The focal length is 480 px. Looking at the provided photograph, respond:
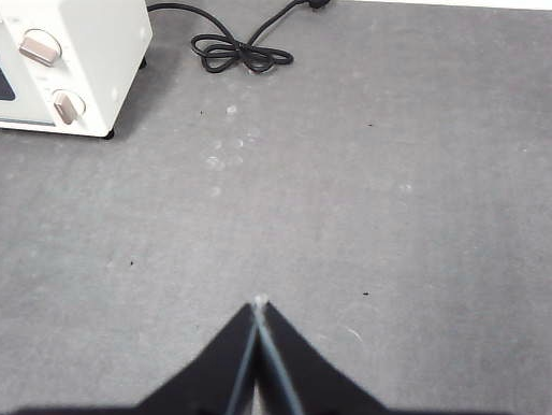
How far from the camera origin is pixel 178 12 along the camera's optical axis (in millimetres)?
785

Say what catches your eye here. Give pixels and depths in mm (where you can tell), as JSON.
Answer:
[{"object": "cord", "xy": [243, 47]}, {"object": "oven", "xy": [26, 45], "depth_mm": 467}]

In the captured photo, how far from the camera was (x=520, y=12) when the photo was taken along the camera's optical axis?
2.599 ft

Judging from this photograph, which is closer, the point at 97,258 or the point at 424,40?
the point at 97,258

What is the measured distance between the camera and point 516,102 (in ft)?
2.19

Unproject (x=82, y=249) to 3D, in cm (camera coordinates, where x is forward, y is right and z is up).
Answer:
(52.0, -21.1, -4.6)

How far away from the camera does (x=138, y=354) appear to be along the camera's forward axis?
0.45 meters

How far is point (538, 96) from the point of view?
67.4 cm

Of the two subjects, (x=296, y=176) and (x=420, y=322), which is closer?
(x=420, y=322)

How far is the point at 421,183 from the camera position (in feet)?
1.91

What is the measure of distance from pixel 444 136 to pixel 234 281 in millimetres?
331

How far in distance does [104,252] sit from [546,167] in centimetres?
52.6

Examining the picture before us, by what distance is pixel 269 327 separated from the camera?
0.363 ft

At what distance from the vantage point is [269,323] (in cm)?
11.3

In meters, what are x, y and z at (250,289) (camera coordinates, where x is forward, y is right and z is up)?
(0.497, -0.026, -0.085)

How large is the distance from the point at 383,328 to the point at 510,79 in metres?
0.43

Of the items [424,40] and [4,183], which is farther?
[424,40]

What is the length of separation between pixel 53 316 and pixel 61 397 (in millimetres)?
82
